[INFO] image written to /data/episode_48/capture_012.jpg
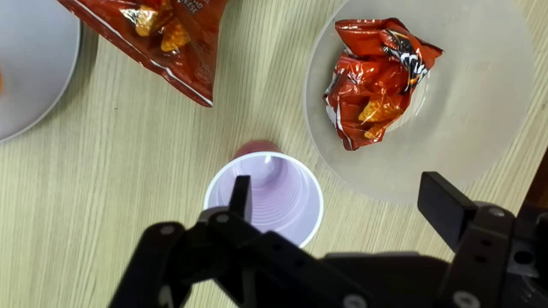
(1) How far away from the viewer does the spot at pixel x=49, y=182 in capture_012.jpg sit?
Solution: Approx. 34.4 centimetres.
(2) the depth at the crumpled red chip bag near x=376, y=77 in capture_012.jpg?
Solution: Approx. 30.1 centimetres.
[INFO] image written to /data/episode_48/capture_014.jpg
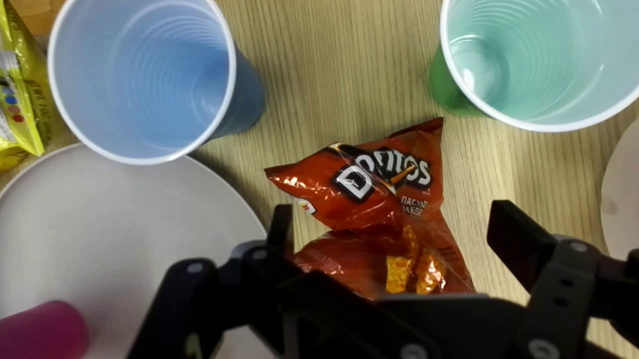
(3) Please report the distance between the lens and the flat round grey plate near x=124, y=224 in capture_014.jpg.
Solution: Approx. 29.8 centimetres.
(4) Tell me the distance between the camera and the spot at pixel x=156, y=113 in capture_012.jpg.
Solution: Approx. 33.3 centimetres.
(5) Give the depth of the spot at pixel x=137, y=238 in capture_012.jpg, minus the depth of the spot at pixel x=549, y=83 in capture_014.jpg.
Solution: 15.6 centimetres.
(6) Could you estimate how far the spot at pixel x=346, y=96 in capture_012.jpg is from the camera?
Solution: Approx. 30.6 centimetres.
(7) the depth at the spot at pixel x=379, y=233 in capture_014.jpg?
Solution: Approx. 20.1 centimetres.
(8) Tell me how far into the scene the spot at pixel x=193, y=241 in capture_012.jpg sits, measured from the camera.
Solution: Approx. 11.2 centimetres.
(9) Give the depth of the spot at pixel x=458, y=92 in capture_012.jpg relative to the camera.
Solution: Approx. 35.5 centimetres.
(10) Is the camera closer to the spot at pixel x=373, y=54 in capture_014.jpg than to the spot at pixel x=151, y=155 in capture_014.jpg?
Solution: No.
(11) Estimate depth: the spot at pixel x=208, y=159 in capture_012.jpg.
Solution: Approx. 35.1 centimetres.
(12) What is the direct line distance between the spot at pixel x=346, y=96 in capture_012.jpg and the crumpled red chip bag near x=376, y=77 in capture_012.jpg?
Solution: Approx. 3.3 centimetres.
